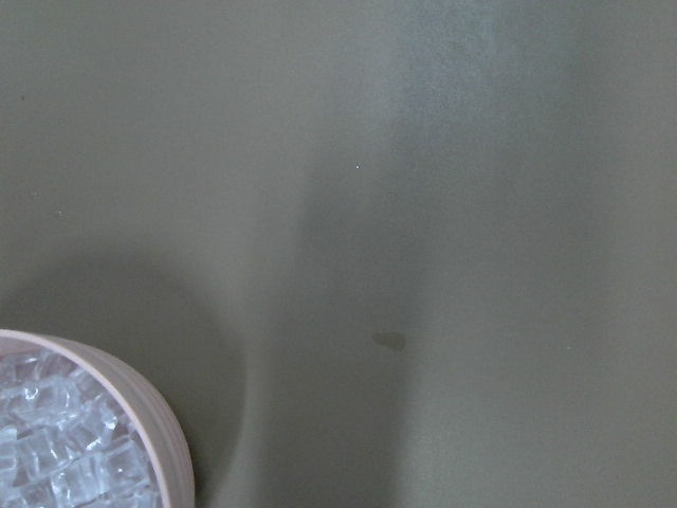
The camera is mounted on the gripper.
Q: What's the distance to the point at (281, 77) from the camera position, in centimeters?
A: 34.1 cm
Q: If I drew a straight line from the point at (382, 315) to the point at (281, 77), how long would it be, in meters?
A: 0.178 m
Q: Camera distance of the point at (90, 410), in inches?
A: 11.1 in
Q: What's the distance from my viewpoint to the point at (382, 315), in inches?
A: 12.6 in
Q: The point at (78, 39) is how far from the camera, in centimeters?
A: 36.6 cm
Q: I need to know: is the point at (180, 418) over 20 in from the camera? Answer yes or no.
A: no
